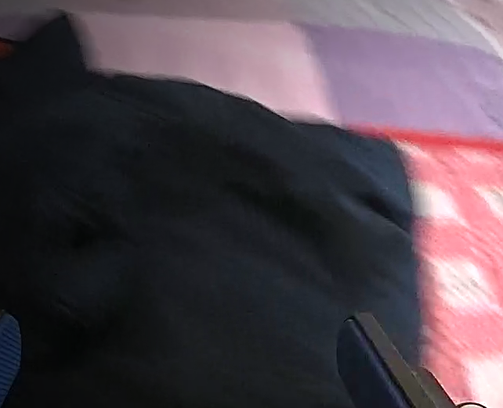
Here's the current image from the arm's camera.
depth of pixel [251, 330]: 0.21 meters
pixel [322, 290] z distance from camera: 0.23 meters
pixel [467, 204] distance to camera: 0.38 meters
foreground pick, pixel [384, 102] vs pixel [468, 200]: Pixel [468, 200]
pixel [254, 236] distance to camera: 0.25 meters
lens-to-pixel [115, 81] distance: 0.38 meters
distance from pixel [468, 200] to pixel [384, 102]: 0.14 meters
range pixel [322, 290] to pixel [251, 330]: 0.04 meters
